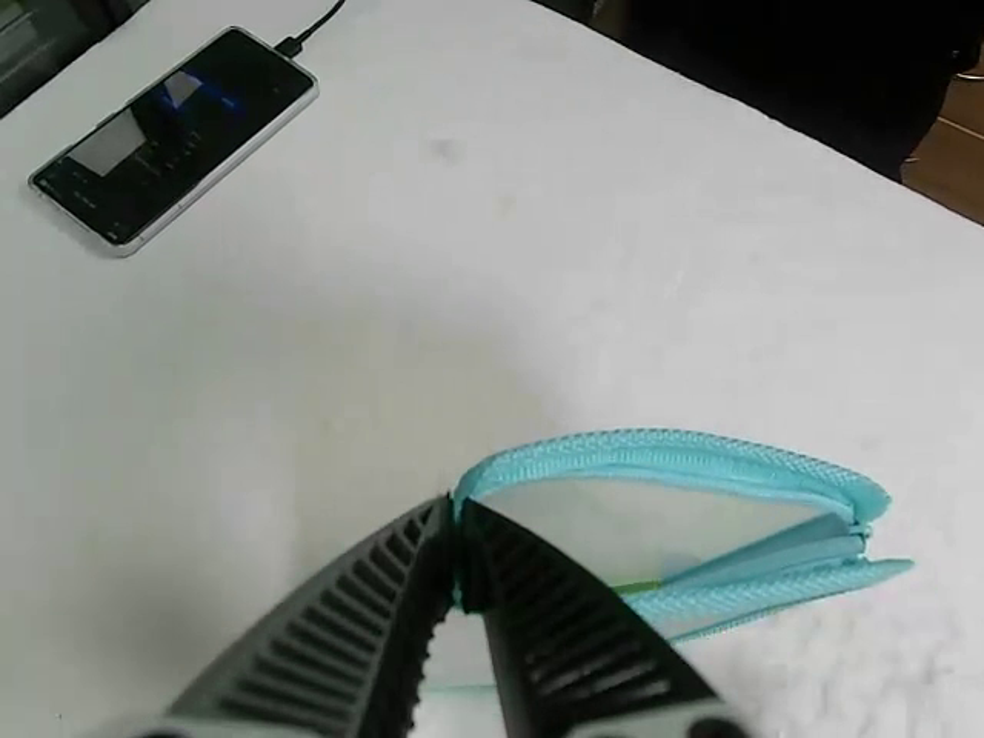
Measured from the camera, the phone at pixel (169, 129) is 40 cm away.
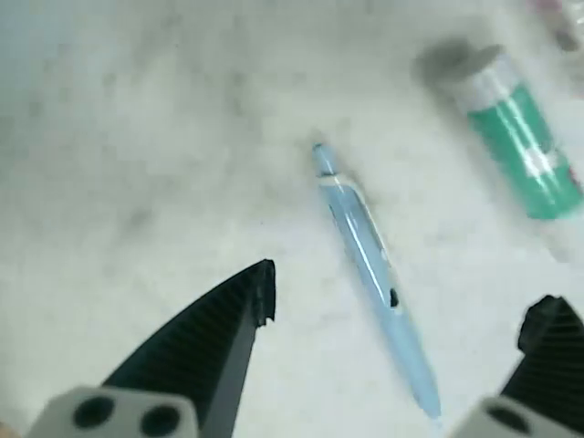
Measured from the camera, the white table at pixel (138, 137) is 15 cm away.
